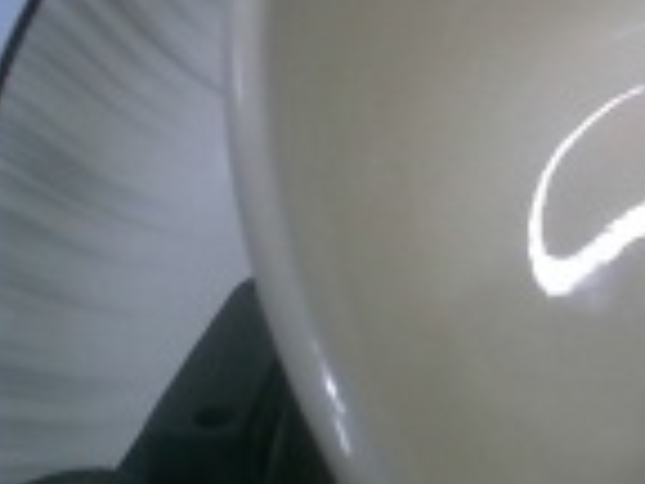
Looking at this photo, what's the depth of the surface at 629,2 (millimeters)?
Approximately 125 mm.
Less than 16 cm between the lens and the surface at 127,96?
Yes.
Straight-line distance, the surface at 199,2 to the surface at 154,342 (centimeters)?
Approximately 4.4 cm.
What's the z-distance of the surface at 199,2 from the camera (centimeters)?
Approximately 12.8 cm.
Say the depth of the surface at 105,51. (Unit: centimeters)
Approximately 11.9 cm.
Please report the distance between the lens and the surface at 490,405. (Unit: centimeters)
Approximately 10.1 cm.
